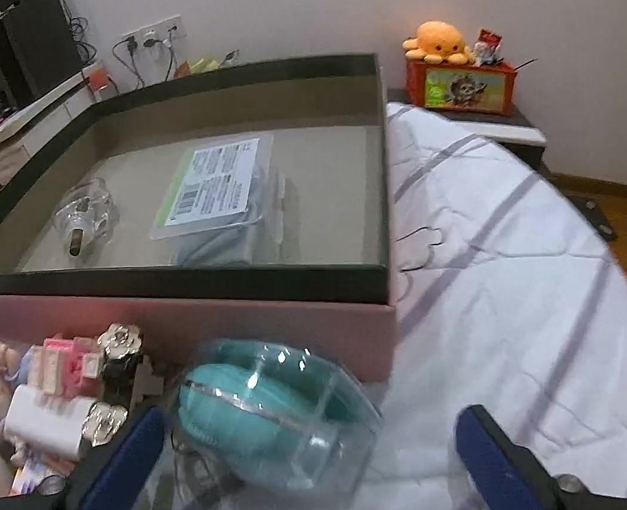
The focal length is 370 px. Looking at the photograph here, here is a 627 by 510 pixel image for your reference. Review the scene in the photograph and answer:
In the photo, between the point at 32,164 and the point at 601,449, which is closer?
the point at 601,449

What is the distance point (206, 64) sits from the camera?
1.00m

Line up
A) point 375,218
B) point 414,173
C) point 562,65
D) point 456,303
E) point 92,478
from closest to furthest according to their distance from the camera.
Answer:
point 92,478 → point 456,303 → point 375,218 → point 414,173 → point 562,65

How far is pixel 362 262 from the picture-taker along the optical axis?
0.17 meters

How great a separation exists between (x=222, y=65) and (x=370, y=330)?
1057 millimetres

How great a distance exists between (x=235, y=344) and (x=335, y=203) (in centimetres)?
12.1

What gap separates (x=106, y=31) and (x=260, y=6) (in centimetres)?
58.3

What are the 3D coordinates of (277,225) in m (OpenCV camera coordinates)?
(-0.018, -0.015, 0.185)

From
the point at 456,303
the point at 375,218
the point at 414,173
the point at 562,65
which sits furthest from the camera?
the point at 562,65

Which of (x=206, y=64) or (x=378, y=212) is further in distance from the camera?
(x=206, y=64)

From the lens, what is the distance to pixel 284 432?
0.09 m

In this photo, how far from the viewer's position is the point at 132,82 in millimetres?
1156

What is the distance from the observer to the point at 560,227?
174mm

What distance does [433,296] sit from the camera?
0.15 metres

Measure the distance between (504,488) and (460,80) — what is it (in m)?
1.10

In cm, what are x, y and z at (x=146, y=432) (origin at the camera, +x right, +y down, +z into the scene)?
(-4.8, 4.9, 8.6)

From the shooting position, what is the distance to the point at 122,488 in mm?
68

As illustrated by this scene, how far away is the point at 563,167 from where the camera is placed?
4.142 feet

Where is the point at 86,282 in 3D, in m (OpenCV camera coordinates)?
(-0.082, 0.007, 0.113)

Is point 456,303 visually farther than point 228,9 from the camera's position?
No

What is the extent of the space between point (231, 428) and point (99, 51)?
150.9 cm

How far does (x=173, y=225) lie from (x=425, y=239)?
0.12 metres

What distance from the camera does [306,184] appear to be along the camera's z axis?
222mm
